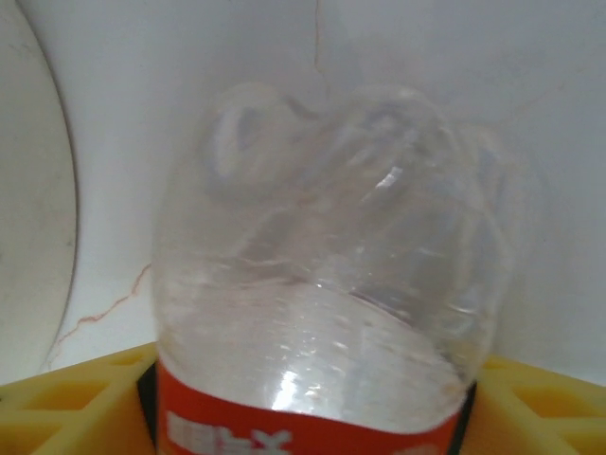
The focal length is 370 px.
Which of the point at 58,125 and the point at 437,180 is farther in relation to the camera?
the point at 58,125

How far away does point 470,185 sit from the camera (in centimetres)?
9.1

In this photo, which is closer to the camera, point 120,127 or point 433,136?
point 433,136

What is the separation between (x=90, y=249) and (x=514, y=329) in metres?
0.129

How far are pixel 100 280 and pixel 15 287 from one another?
2.4 cm

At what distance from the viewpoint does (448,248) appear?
8.8 cm

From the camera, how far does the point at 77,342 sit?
0.129 metres

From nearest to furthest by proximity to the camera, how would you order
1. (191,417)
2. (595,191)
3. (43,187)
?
(191,417)
(595,191)
(43,187)

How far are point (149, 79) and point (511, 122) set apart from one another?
0.328ft

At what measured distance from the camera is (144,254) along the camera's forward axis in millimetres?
118

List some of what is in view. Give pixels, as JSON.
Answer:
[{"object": "orange-cap bottle", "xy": [322, 285]}]

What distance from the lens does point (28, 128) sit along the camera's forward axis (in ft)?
0.348

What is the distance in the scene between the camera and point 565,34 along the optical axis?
0.273 feet

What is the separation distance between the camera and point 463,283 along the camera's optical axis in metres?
0.090

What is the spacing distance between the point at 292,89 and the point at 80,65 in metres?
0.070

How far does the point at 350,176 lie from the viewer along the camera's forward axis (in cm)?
9.1

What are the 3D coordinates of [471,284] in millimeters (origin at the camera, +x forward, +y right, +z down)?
(90, 41, 14)

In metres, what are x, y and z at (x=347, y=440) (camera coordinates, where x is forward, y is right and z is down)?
(0.055, 0.007, 0.032)
